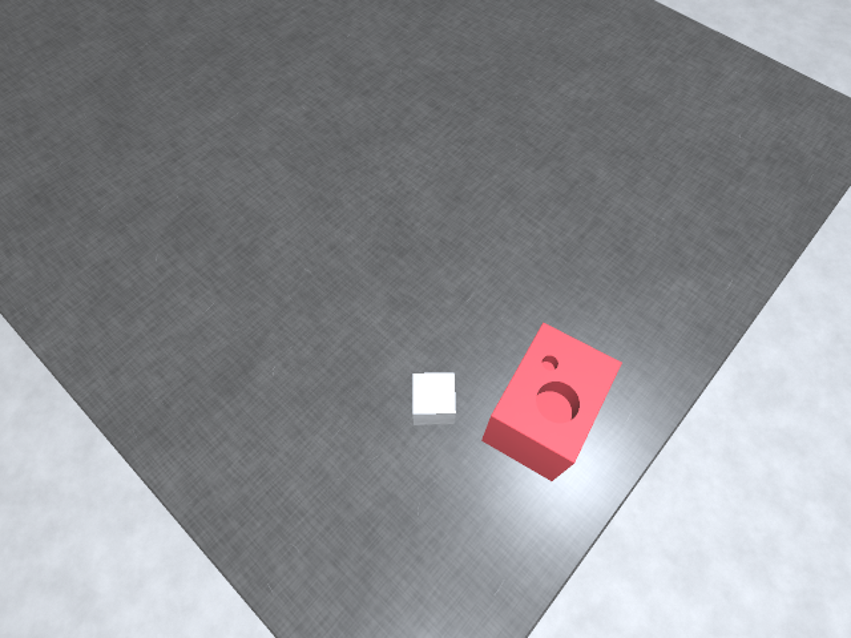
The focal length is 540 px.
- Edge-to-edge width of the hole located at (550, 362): 1.2 centimetres
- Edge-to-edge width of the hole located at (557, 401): 3.1 centimetres
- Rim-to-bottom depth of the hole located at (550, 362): 1.3 centimetres
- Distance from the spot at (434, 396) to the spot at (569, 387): 10.6 centimetres
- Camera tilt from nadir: 26 deg
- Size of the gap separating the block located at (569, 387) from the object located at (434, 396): 2.6 centimetres
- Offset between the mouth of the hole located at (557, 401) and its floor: 2.3 centimetres
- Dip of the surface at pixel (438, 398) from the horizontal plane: 0 deg
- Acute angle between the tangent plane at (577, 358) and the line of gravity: 90 deg
